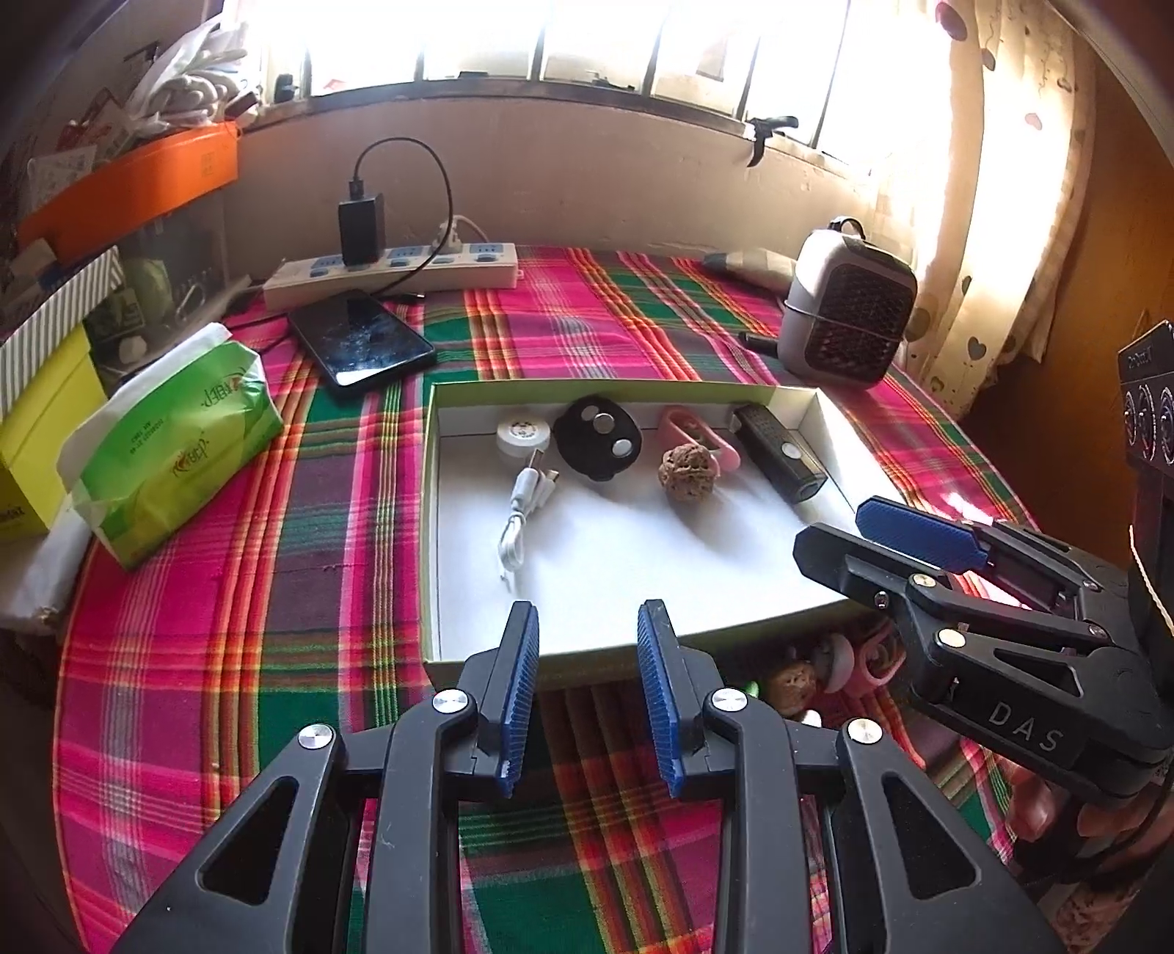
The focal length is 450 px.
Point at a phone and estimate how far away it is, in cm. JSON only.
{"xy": [360, 346], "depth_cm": 27.9}
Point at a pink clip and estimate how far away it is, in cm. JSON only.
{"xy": [698, 430], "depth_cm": 24.9}
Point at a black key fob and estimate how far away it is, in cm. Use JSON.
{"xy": [599, 437], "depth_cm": 22.8}
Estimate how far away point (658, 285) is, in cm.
45.0
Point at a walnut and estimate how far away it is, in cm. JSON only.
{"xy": [687, 474], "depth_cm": 21.1}
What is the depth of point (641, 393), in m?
0.244
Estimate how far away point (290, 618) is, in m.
0.157
